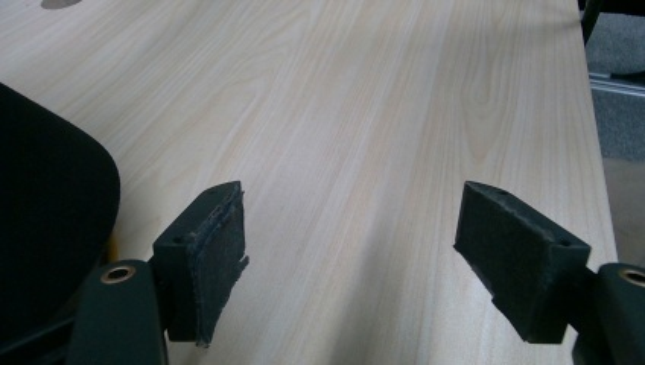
### Tell me the distance from the viewpoint to the surface at column 300, row 295. [centimeters] Answer in a sentence.
Its depth is about 16.1 centimeters.

### does the surface at column 601, row 78 sit further than 58 centimeters away from the lens
Return a boolean.
True

### How much distance separates the camera from the surface at column 612, row 251, in centimeters? Answer in a sentence.
I'd estimate 16.4 centimeters.

